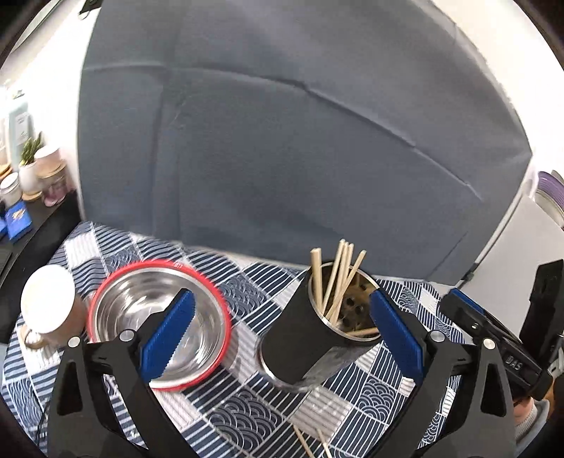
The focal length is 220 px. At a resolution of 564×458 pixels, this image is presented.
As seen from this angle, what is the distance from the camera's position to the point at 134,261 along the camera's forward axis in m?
0.309

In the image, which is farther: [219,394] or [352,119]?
[352,119]

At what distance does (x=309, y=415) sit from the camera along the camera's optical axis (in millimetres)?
211

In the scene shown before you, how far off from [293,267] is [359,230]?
152 millimetres

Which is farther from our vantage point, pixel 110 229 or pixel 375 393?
pixel 110 229

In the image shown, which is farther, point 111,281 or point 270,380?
point 270,380

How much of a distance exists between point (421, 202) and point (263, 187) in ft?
1.046

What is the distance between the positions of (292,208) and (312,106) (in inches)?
6.58

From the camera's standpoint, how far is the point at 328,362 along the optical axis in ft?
0.577

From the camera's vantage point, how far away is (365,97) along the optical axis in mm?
252

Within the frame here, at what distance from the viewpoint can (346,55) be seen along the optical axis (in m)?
0.215

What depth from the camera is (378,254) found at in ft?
1.493

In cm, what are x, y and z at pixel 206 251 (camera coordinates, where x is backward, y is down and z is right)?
(-39.3, 3.8, -14.1)

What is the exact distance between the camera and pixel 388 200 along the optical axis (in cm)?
36.6

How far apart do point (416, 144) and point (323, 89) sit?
7.43 inches

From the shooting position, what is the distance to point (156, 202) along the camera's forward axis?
322 millimetres

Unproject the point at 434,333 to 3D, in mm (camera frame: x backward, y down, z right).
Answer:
(-63, 41, 61)

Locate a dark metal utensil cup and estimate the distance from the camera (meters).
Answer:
[300, 349], 0.187 meters

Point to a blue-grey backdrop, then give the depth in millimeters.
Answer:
(300, 141), 289 millimeters
